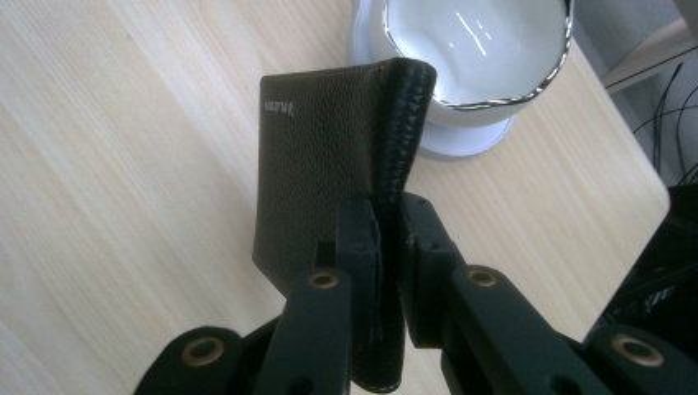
Prompt: Give the 3D distance separating the wallet seen at column 330, row 173 and the spot at column 669, row 244. Tell me briefly.
Response: Estimated: 1395 mm.

Prompt: Given the wallet seen at column 330, row 173 and the spot at column 669, row 244, return the one closer to the camera. Tell me briefly.
Response: The wallet seen at column 330, row 173 is in front.

Prompt: The spot at column 330, row 196 and the spot at column 200, row 30: distance? Tell me briefly.
Response: The distance is about 194 mm.

Prompt: i need the depth for the spot at column 148, row 81
Tell me briefly.
Response: It's roughly 233 mm from the lens.

Prompt: What's the depth of the spot at column 69, row 257 in this frame? Tell me briefly.
Response: It's 202 mm away.

Prompt: Let me check the distance from the spot at column 455, row 41 to the spot at column 148, row 81. Tell me briefly.
Response: roughly 229 mm

